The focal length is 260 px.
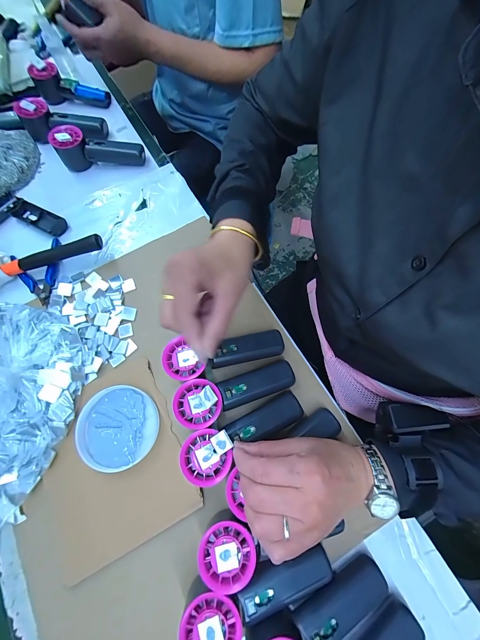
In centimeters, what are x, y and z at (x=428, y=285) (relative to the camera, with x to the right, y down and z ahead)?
(14.2, -2.6, 19.9)

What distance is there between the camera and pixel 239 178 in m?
0.298

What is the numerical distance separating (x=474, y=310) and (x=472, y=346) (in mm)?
28

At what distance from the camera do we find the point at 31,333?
358 millimetres

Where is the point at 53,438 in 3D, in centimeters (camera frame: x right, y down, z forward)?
(-23.8, 15.1, 33.7)

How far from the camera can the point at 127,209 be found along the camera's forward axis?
490 mm

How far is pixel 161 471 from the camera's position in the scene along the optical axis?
334 millimetres

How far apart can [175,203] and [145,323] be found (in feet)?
0.773

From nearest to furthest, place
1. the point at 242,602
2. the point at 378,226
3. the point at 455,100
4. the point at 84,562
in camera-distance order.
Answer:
the point at 455,100, the point at 378,226, the point at 242,602, the point at 84,562

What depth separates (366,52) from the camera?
0.640ft

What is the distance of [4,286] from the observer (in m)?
0.434

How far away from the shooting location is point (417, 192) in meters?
0.188

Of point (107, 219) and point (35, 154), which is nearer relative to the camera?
point (107, 219)

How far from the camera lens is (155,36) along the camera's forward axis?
0.517 meters

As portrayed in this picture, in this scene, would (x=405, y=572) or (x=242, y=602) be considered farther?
(x=405, y=572)

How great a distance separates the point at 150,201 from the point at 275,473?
0.479m

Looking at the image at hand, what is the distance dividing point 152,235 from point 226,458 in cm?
37.0

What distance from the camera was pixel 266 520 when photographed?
0.221 metres

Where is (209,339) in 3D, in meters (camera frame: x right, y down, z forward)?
(-0.028, 0.018, 0.249)

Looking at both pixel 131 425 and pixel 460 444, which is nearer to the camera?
pixel 460 444

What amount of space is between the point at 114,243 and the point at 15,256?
163 mm

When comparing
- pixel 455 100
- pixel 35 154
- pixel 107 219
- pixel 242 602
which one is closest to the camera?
pixel 455 100

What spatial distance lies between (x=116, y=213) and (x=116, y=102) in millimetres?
303
